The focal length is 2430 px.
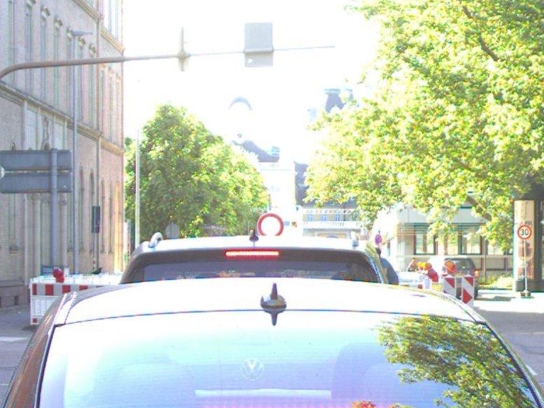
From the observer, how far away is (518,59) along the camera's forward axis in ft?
223

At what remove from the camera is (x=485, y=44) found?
7587 cm

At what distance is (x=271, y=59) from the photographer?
158 feet

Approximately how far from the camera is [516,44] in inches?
2839

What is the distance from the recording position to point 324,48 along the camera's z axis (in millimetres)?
47930

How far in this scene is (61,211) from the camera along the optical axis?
70065 mm

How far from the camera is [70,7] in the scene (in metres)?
72.6
